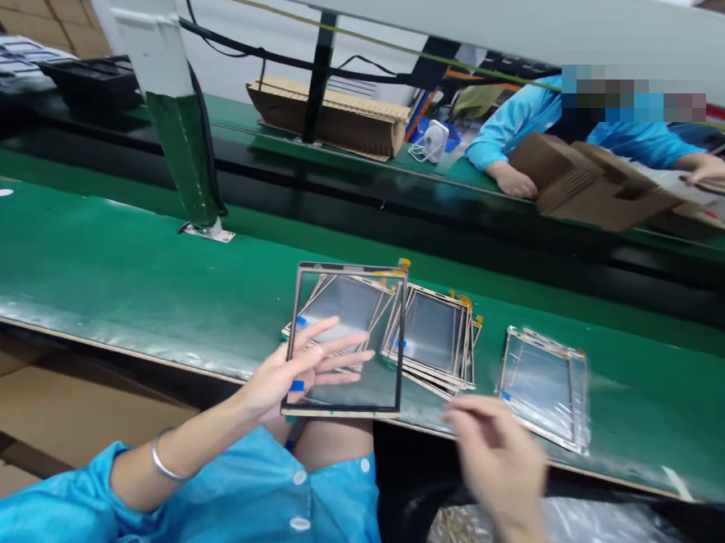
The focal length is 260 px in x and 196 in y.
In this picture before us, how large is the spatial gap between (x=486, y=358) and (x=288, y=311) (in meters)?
0.362

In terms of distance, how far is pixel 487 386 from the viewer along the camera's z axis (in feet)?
1.525

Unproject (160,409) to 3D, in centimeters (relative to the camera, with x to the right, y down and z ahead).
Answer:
(-53.6, 48.8, 60.8)

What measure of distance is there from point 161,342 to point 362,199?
0.669 meters

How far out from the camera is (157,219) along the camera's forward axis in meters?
0.472

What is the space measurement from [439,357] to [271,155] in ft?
3.779

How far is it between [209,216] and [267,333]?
0.959ft

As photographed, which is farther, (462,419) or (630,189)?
(630,189)

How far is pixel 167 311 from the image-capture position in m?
0.361

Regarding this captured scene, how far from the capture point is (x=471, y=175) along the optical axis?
44.34 inches

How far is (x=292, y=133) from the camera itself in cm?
91.5

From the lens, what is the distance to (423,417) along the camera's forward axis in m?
0.386

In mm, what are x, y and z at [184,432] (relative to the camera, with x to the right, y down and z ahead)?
(-168, 203, 221)

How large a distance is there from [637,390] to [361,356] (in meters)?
0.612

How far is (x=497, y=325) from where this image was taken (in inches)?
22.39

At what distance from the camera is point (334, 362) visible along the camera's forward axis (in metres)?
0.275

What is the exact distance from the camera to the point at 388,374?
0.406m

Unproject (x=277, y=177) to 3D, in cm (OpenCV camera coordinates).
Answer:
(-24.6, -36.0, 71.8)

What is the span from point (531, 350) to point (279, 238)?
573 mm
